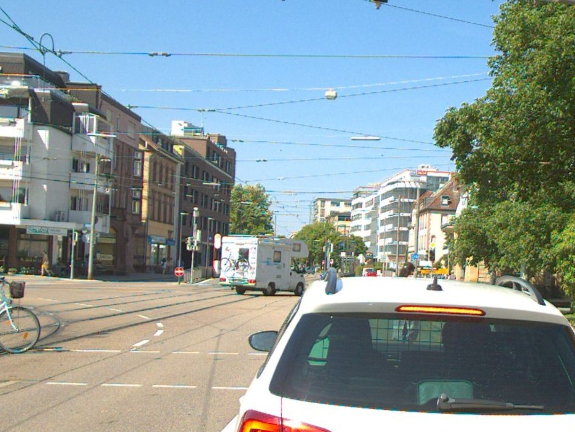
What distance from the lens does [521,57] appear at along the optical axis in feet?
91.5

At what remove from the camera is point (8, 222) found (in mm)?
70749

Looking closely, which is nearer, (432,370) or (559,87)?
(432,370)

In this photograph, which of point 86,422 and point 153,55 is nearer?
point 86,422

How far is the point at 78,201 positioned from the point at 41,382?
68.7 metres

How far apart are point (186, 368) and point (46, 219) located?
60184mm

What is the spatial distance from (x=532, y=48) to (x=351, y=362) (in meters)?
21.5

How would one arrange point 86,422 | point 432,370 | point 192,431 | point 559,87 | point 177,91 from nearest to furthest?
point 432,370, point 192,431, point 86,422, point 559,87, point 177,91

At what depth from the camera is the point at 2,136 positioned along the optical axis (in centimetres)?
7103

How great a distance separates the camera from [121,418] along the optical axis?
9.62m

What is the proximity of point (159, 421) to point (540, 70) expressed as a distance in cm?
1573

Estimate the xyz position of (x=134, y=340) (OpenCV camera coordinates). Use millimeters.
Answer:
(-2918, 2280, 19322)

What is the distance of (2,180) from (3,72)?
9.44 metres

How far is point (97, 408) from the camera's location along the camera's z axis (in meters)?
10.4

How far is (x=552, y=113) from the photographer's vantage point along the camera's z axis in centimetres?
2303

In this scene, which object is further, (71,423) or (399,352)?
(71,423)

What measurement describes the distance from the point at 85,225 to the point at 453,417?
248 feet

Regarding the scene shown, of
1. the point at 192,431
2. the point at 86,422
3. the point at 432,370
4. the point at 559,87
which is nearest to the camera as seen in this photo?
the point at 432,370

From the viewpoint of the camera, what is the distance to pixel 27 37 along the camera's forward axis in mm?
18928

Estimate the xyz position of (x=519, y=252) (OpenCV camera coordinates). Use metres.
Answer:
(9.32, 1.37, 39.19)

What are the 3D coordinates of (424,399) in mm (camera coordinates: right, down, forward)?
(508, 647, 3626)

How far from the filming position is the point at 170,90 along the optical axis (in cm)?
4317

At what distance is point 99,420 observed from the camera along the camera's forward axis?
960cm
